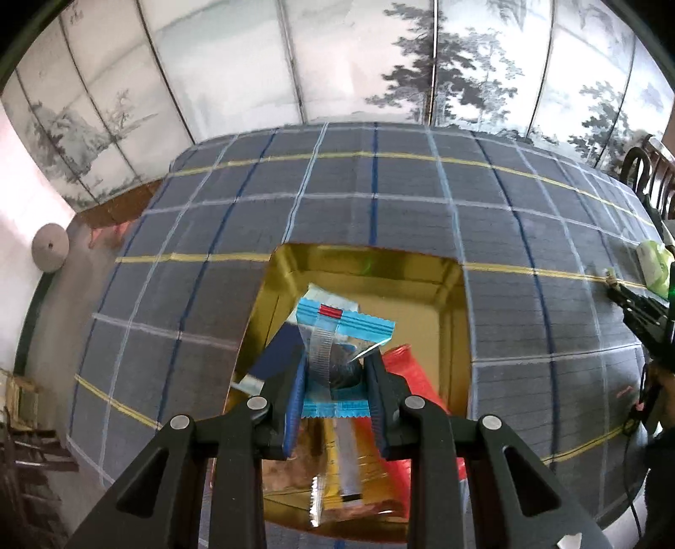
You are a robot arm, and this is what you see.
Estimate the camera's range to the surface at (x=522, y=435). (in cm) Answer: 16.9 cm.
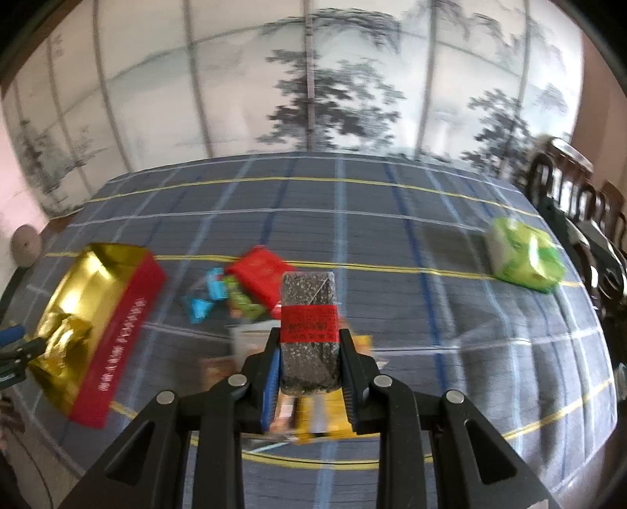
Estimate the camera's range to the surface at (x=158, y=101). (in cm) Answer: 72.7 cm.
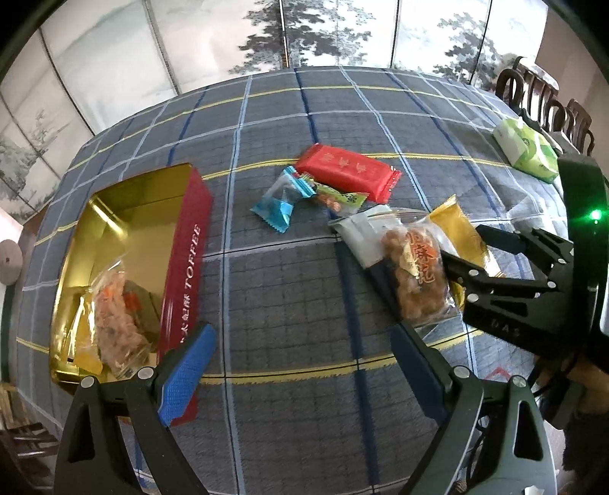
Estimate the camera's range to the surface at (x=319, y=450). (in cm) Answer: 13.0 cm.
